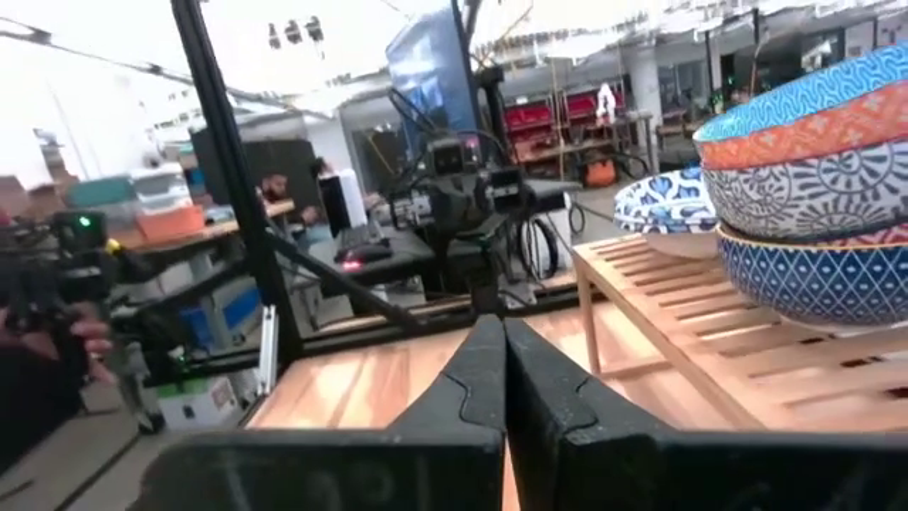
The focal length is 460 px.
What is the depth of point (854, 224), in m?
0.21
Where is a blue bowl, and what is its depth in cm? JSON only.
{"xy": [827, 286], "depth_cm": 22.5}
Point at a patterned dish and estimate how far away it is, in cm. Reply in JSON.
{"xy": [805, 200], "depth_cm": 21.7}
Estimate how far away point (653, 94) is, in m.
5.11
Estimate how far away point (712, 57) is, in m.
4.97
